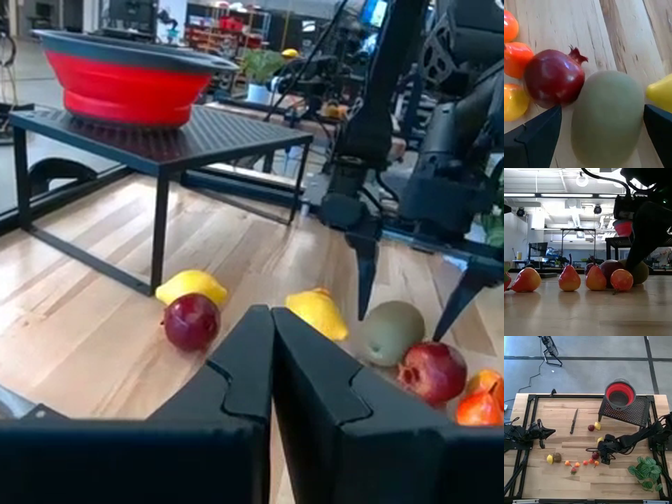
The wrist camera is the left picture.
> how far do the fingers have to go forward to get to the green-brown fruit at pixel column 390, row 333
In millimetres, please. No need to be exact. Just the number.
246
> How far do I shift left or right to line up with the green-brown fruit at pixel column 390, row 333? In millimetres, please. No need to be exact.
right: 130
